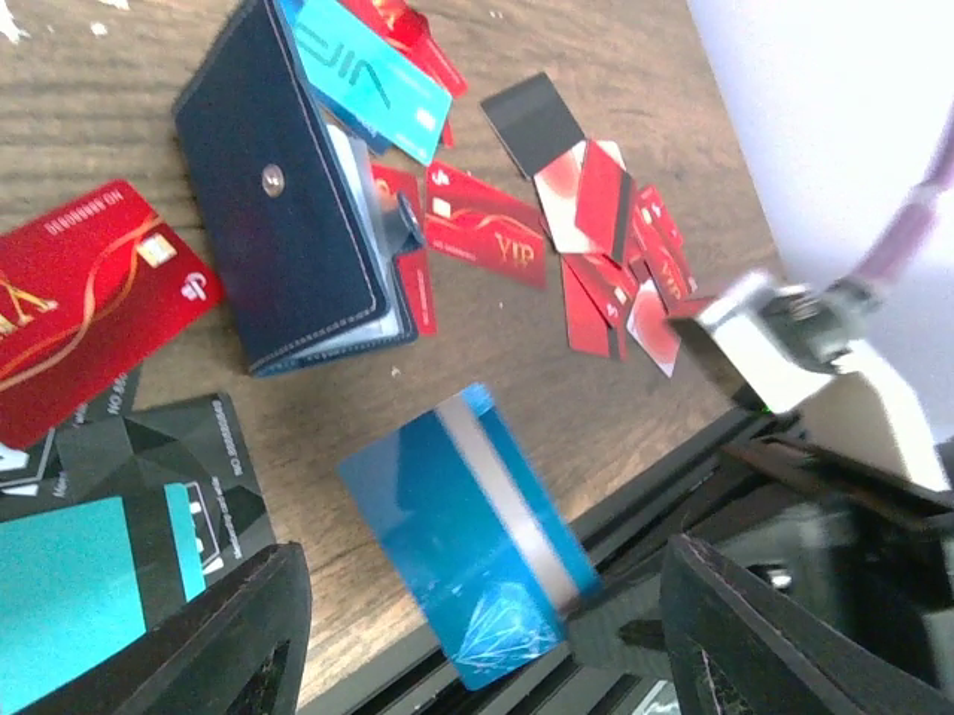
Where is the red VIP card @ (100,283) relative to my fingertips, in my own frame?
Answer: It needs 12.8 cm left, 1.4 cm up and 11.4 cm forward.
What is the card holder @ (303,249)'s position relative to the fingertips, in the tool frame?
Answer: 5.6 cm left, 2.8 cm up and 10.5 cm forward to get there.
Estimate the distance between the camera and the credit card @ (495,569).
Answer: Approximately 17.8 cm.
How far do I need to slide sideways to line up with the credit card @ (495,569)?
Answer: Close to 0.3 cm right.
